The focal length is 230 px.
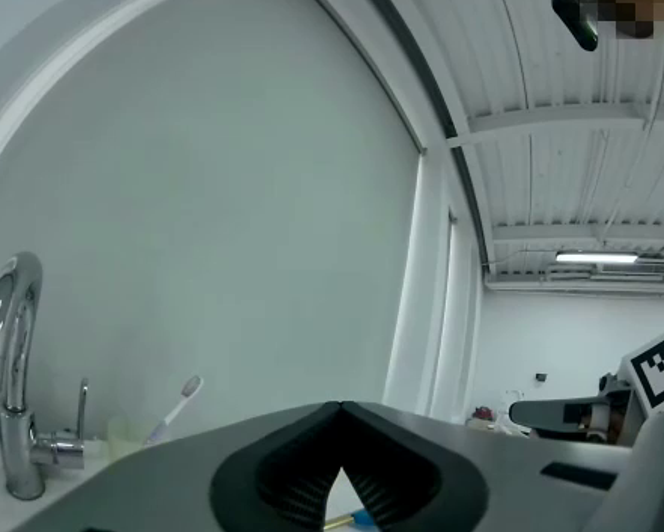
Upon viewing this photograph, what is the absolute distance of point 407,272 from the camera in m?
1.27

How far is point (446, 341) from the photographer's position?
1.84 m

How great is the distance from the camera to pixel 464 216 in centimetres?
217.9

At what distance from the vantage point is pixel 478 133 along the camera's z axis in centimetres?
144.1

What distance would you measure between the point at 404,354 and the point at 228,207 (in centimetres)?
106.4

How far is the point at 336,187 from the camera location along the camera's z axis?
0.83 meters

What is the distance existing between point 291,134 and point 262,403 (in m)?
0.79

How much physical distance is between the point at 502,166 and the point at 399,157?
51.68 inches

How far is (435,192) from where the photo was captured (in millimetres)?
1415

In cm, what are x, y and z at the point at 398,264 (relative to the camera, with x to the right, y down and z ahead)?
(35.3, -1.2, 118.8)

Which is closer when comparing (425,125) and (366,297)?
(366,297)

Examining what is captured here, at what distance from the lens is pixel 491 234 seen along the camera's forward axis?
2.43m

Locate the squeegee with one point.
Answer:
[354,520]

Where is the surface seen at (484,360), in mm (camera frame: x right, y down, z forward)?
(2476, 1488, 3057)

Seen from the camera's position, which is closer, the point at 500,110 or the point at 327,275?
the point at 327,275

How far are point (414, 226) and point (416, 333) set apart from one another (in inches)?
26.37

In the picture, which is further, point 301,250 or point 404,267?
point 404,267

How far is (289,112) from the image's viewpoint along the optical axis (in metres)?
0.67
